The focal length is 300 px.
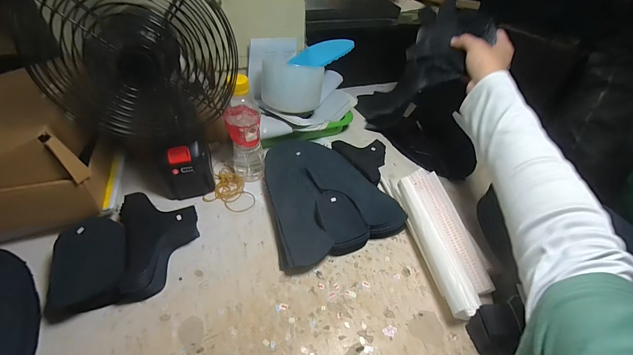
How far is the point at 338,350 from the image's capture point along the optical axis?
1.152ft

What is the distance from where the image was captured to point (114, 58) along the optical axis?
0.311m

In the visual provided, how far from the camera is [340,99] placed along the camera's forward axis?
2.116 feet

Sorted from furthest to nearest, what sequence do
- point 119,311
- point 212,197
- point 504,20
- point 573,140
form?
1. point 504,20
2. point 573,140
3. point 212,197
4. point 119,311

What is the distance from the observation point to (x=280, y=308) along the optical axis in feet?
1.258

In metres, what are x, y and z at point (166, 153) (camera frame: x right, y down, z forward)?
(-0.223, -0.036, 0.438)

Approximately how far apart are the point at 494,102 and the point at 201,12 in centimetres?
37.5

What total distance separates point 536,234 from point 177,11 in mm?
448

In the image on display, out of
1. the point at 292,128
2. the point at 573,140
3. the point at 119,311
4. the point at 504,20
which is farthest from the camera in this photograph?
the point at 504,20

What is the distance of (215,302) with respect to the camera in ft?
1.260

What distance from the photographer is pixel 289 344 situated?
0.355m

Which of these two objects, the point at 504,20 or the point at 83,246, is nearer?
the point at 83,246

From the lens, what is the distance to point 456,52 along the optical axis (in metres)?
0.440

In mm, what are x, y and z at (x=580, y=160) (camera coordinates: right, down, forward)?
(1240, -79, 1383)

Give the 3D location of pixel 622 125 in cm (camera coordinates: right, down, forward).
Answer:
(131.0, -22.1, 126.4)

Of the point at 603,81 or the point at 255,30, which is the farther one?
the point at 603,81

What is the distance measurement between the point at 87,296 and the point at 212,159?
28.6 centimetres

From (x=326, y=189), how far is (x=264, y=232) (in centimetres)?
11.9

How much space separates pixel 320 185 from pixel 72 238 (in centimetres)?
34.5

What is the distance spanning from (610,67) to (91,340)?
1.833 meters

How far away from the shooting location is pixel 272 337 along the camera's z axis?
35.9cm

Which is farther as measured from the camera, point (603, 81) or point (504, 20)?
point (504, 20)

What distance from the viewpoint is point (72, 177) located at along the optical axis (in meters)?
0.369
